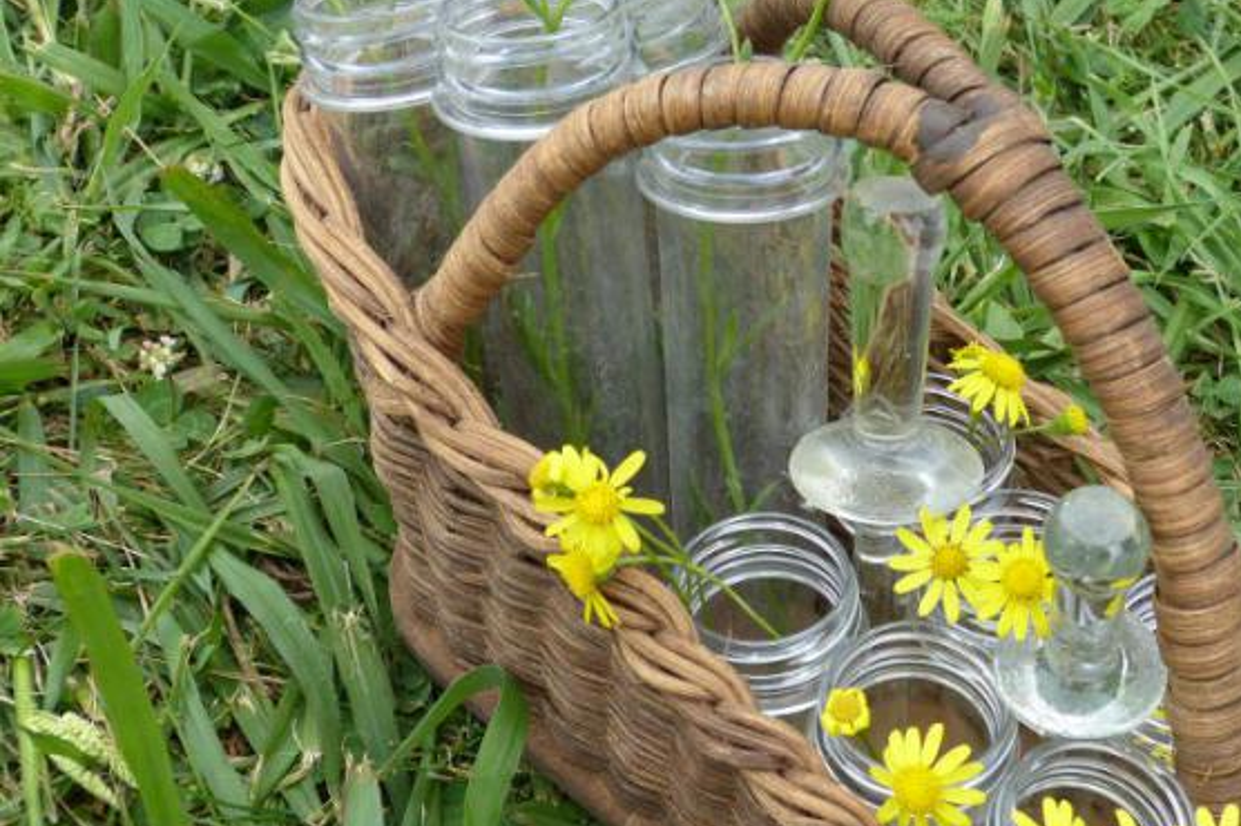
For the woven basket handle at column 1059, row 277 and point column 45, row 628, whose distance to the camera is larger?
Point column 45, row 628.
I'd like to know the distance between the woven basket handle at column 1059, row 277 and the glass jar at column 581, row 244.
7.0 inches.
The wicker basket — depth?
23.7 inches.
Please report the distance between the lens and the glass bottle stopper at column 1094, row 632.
23.5 inches.
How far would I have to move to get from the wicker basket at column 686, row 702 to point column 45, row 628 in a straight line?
10.1 inches.
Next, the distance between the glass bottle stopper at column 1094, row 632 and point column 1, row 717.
13.4 inches.
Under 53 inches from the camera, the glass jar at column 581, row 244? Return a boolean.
True
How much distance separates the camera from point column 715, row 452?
27.3 inches.
